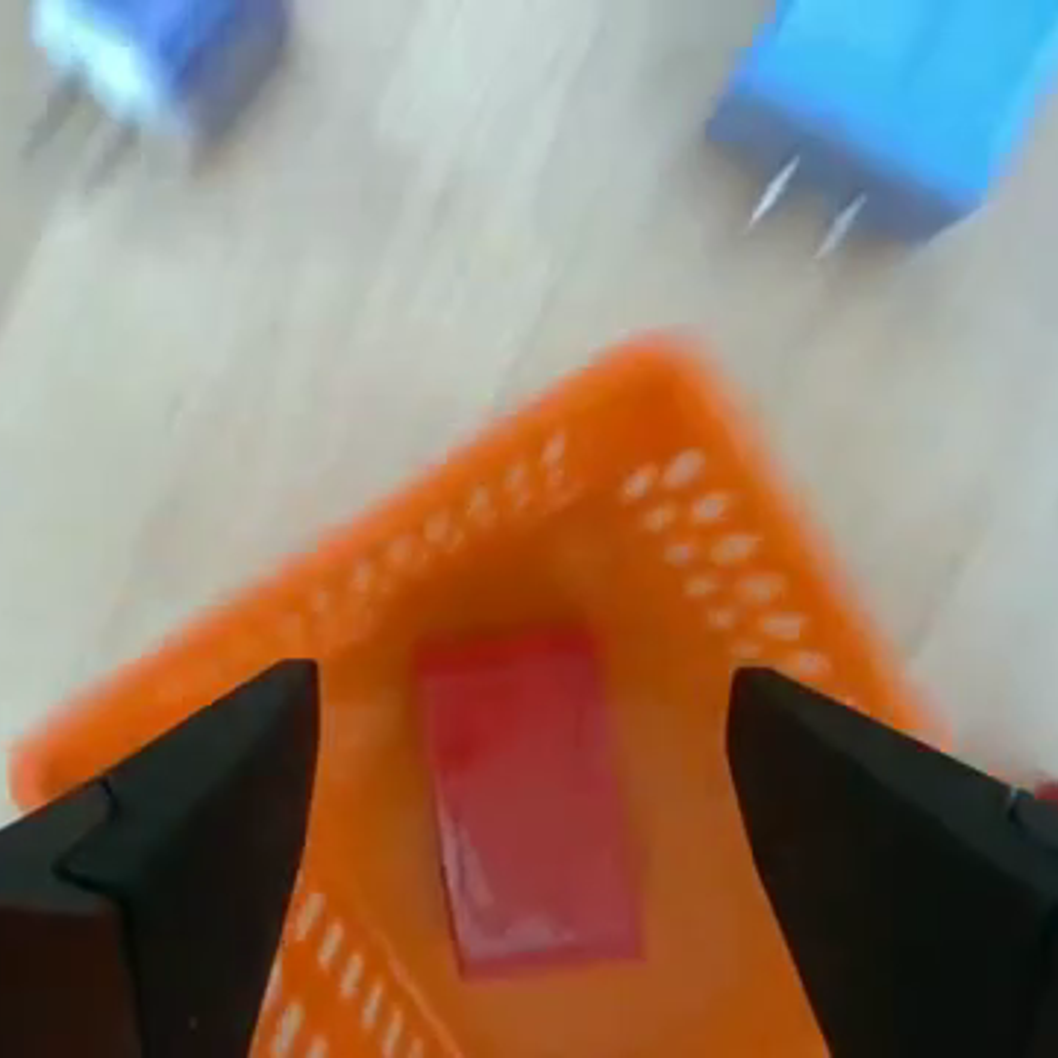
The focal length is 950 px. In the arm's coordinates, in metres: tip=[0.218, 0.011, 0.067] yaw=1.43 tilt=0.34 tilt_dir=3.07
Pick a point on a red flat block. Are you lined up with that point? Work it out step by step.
Red flat block: at (518, 794)
Where the gripper would land: (498, 642)
Gap right in the image ≈ 0.004 m
Gap up in the image ≈ -0.026 m
Image right, in the arm's axes = (cos(yaw), sin(yaw)) = (cos(1.43), sin(1.43)) = (0.140, 0.990)
Image up, in the arm's axes = (-sin(yaw), cos(yaw)) = (-0.990, 0.140)
Move = gap right × image right + gap up × image up = 0.004 × (0.140, 0.990) + (-0.026) × (-0.990, 0.140) = (0.026, 0.000) m
Goal = tip + move = (0.218, 0.011) + (0.026, 0.000) = (0.244, 0.011) m
Distance to move = √(0.026² + 0.000²) = 0.026 m
Lined up (within 0.02 m)? 0.026 ≥ 0.02, so no
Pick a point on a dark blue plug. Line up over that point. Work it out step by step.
Dark blue plug: at (166, 48)
Where the gripper would land: (498, 642)
Gap right in the image ≈ -0.054 m
Gap up in the image ≈ 0.099 m
Image right, in the arm's axes = (cos(yaw), sin(yaw)) = (cos(1.43), sin(1.43)) = (0.140, 0.990)
Image up, in the arm's axes = (-sin(yaw), cos(yaw)) = (-0.990, 0.140)
Move = gap right × image right + gap up × image up = -0.054 × (0.140, 0.990) + 0.099 × (-0.990, 0.140) = (-0.106, -0.040) m
Goal = tip + move = (0.218, 0.011) + (-0.106, -0.040) = (0.112, -0.029) m
Distance to move = √((-0.106)² + (-0.040)²) = 0.113 m
Lined up already (within 0.02 m)? 0.113 ≥ 0.02, so no
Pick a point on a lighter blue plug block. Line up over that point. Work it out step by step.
Lighter blue plug block: at (903, 95)
Where the gripper would land: (498, 642)
Gap right in the image ≈ 0.065 m
Gap up in the image ≈ 0.090 m
Image right, in the arm's axes = (cos(yaw), sin(yaw)) = (cos(1.43), sin(1.43)) = (0.140, 0.990)
Image up, in the arm's axes = (-sin(yaw), cos(yaw)) = (-0.990, 0.140)
Move = gap right × image right + gap up × image up = 0.065 × (0.140, 0.990) + 0.090 × (-0.990, 0.140) = (-0.080, 0.077) m
Goal = tip + move = (0.218, 0.011) + (-0.080, 0.077) = (0.138, 0.088) m
Distance to move = √((-0.080)² + 0.077²) = 0.111 m
Lined up already (within 0.02 m)? 0.111 ≥ 0.02, so no
